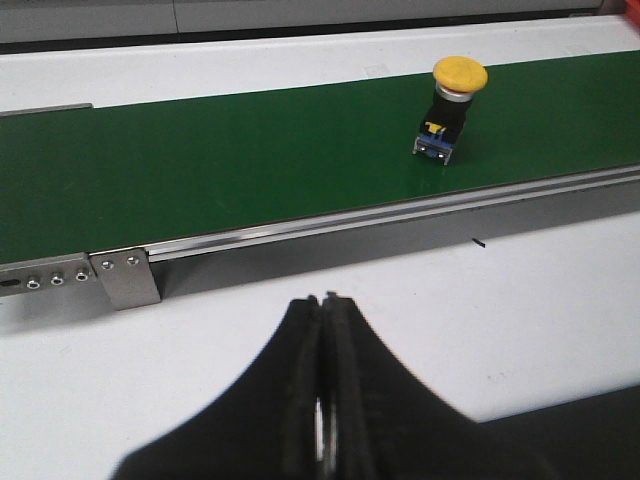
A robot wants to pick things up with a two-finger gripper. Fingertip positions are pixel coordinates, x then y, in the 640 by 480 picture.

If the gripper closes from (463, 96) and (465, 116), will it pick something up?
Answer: No

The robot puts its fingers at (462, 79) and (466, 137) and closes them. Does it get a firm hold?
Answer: Yes

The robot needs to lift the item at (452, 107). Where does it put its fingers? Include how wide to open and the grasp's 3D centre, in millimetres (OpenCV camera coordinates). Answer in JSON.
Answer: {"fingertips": [[411, 94], [489, 115]], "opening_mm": 59, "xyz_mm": [97, -85, 368]}

